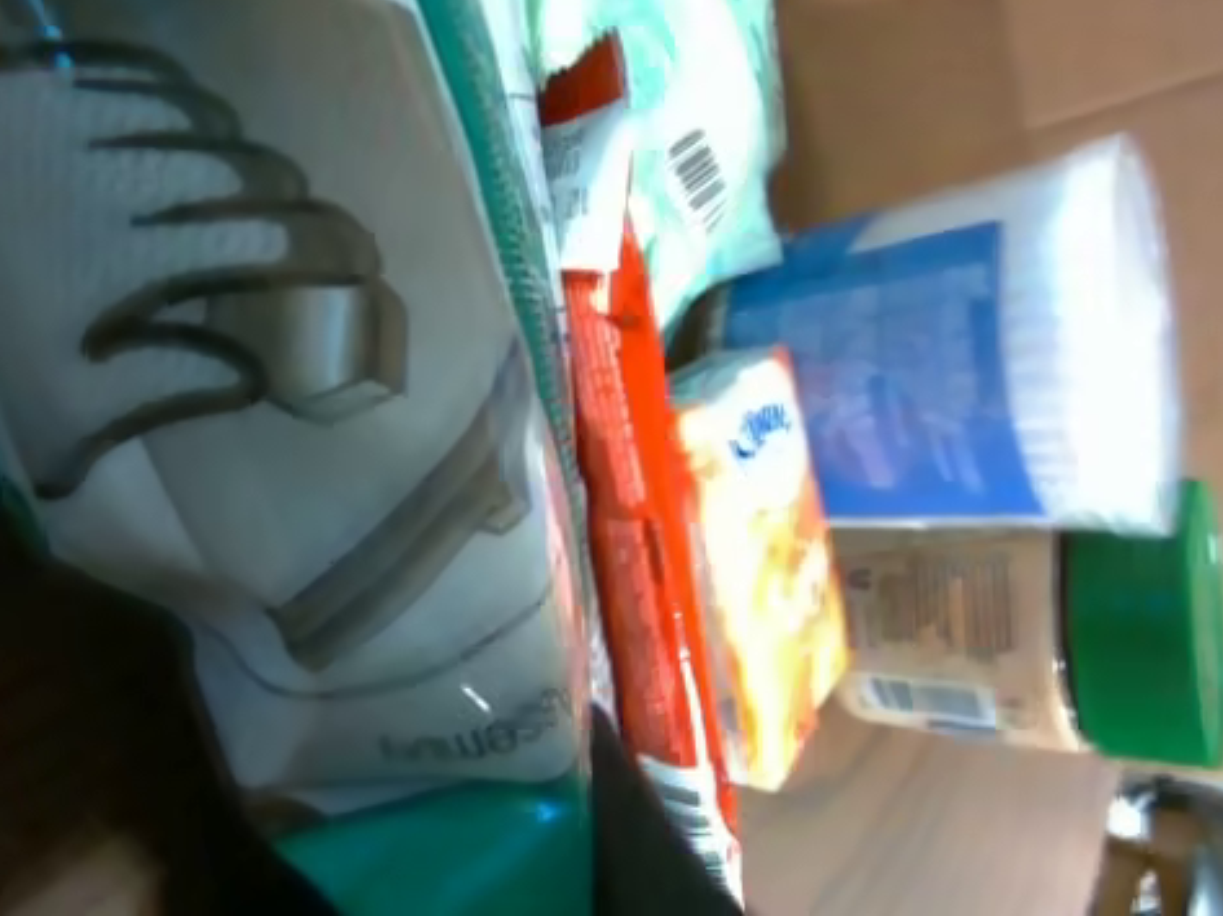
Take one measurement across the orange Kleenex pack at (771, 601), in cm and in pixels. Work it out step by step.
Physical span ≈ 7.8 cm
Edge pixels: (735, 352), (794, 761)
Span in the image = sqrt((794 - 735)^2 + (761 - 352)^2) = 413 px
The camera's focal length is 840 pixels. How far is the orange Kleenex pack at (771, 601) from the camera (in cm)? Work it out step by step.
Distance = focal length * physical span / span in the image = 840 * 7.8 / 413 = 15.9 cm
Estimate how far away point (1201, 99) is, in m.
0.410
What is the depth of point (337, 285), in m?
0.061
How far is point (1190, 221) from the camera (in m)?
0.424
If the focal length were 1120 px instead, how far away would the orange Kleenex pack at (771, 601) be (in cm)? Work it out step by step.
Distance = focal length * physical span / span in the image = 1120 * 7.8 / 413 = 21.2 cm
